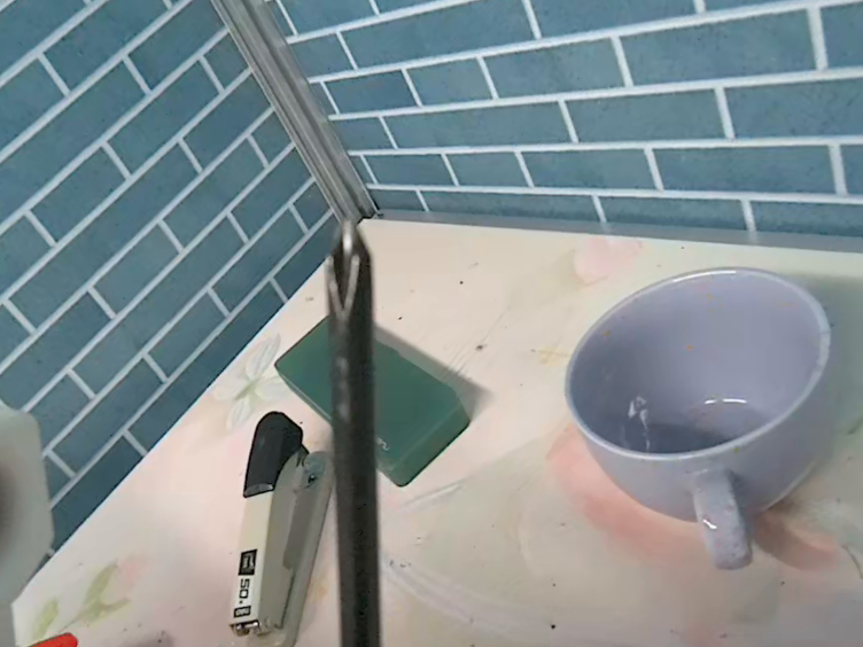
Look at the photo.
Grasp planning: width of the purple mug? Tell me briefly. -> Somewhere near 12 cm.
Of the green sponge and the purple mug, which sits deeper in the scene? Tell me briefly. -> The green sponge, I'd say.
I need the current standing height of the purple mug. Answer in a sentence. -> It stands 8 cm high.
